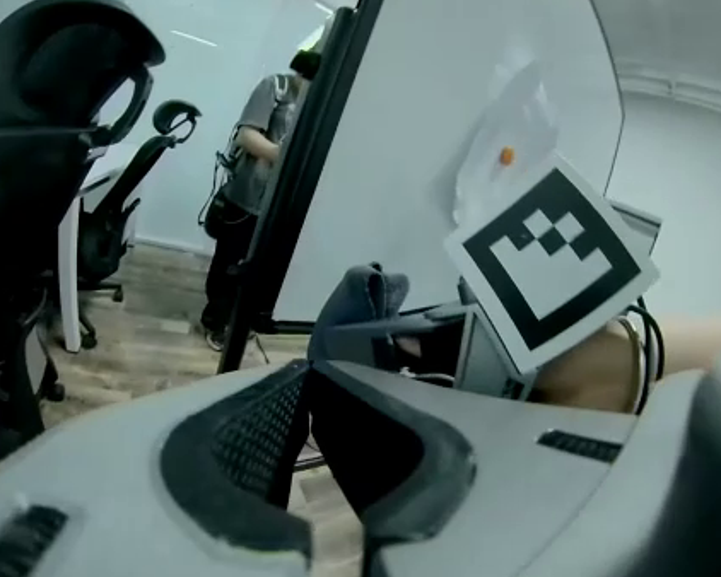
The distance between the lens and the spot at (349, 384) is 4 inches.
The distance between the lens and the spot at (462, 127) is 11 inches.
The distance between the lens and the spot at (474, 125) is 11 inches.
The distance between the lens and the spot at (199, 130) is 54 inches.
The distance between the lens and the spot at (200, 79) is 47 inches.
